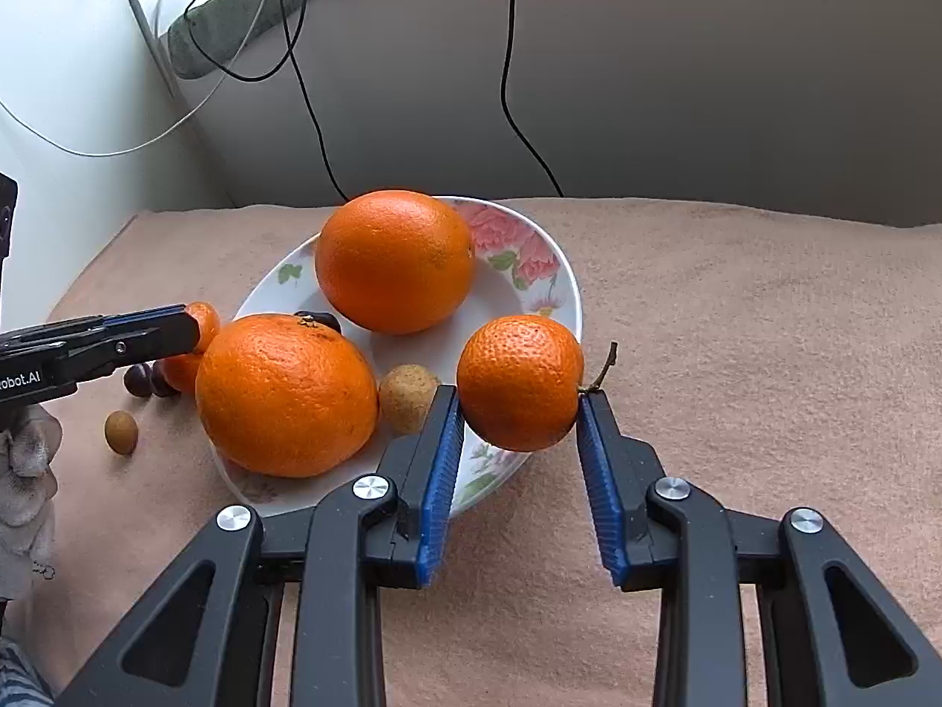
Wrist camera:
Adding atmospheric haze in post, where far objects fade toward gray, which of the small brown fruit near (x=409, y=398) or the stemmed tangerine near (x=520, y=382) would fade more toward gray?
=> the small brown fruit
If the gripper traveled in a straight line from the camera to each object, which trip would be longer, the small brown fruit near (x=409, y=398) or the stemmed tangerine near (x=520, y=382)?
=> the small brown fruit
